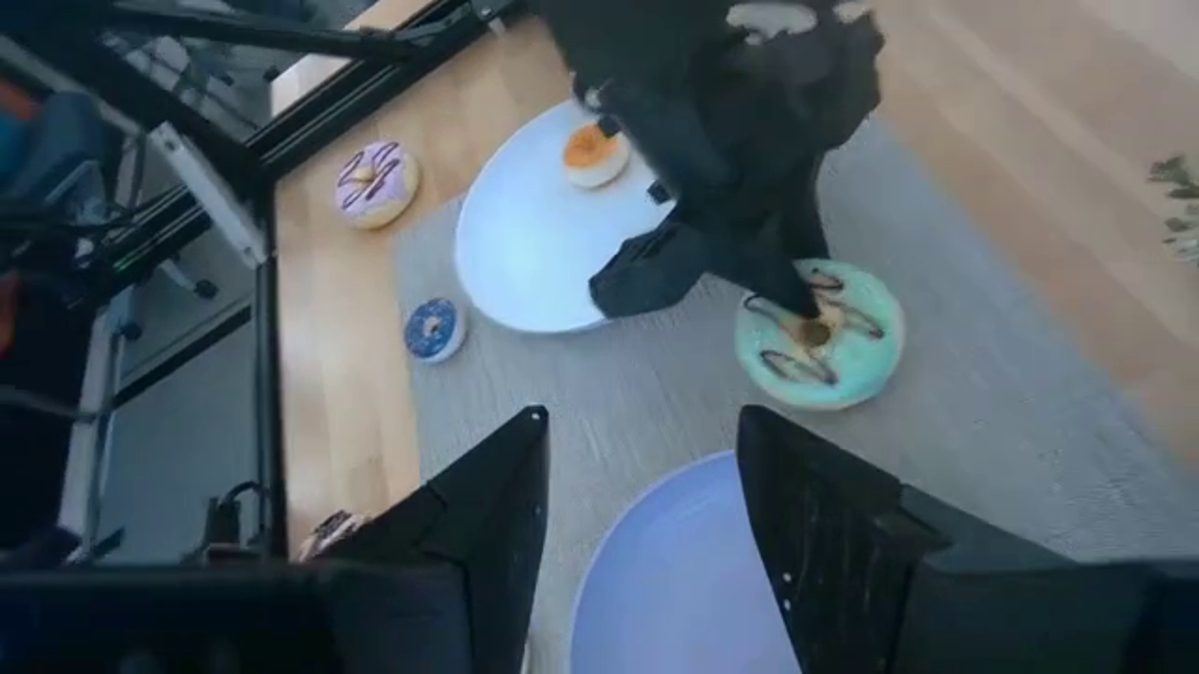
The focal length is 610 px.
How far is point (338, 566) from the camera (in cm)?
3.9
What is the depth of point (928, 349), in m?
0.311
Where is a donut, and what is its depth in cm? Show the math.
Location: (381, 171)
Edge pixels: (345, 216), (407, 154)
Span in pixels = √((407 − 345)² + (216 − 154)²) = 88 px
True span ≈ 7.6 cm
Distance from the camera = focal length × true span ÷ span in pixels = 610 × 7.6 ÷ 88 = 52.7 cm
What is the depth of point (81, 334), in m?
2.307
